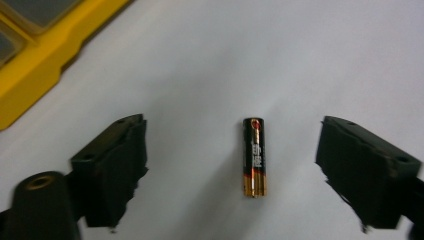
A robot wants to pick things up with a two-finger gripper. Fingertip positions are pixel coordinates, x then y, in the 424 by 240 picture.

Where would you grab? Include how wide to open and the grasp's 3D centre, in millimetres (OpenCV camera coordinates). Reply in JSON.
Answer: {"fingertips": [[225, 157], [279, 157]], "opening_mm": 35, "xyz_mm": [27, 25, 144]}

